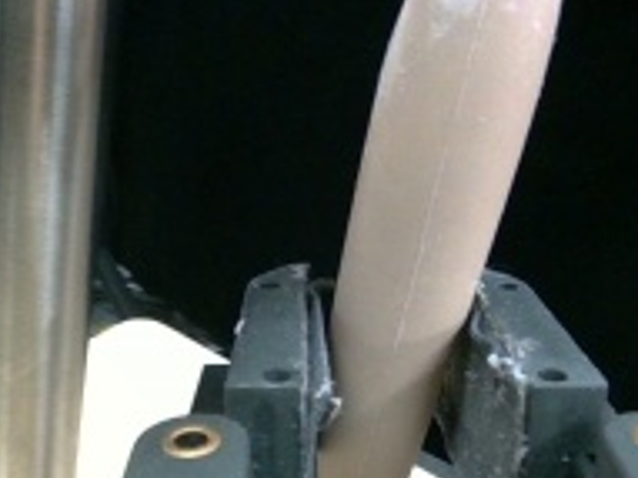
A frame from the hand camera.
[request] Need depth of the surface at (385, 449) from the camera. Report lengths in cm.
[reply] 9.5
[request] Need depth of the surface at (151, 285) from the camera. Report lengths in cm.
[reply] 155.8
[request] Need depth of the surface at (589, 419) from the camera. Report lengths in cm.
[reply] 7.5
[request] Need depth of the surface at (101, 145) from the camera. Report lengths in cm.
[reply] 10.8
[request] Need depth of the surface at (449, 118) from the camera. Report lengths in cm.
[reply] 8.0
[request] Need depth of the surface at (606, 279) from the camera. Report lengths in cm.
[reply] 108.0
